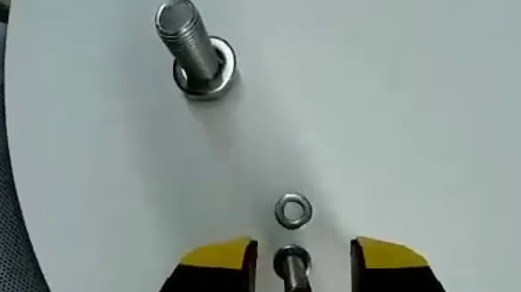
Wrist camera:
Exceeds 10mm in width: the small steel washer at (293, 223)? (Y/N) Y
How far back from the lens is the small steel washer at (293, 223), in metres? 0.150
